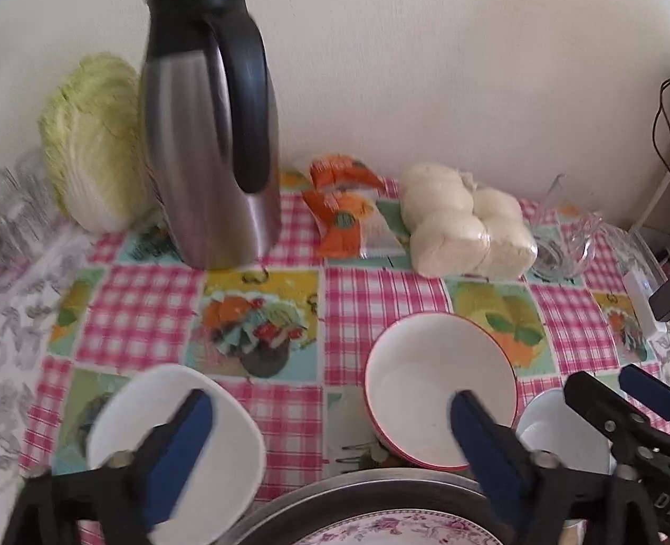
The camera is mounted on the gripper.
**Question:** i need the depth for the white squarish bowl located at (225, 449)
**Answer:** Around 170 mm

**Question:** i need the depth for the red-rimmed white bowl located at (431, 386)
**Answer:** Around 250 mm

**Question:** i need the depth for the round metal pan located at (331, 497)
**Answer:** Around 146 mm

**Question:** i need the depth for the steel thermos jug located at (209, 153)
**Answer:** Around 230 mm

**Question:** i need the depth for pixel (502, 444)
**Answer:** Around 72 mm

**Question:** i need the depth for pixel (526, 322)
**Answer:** Around 304 mm

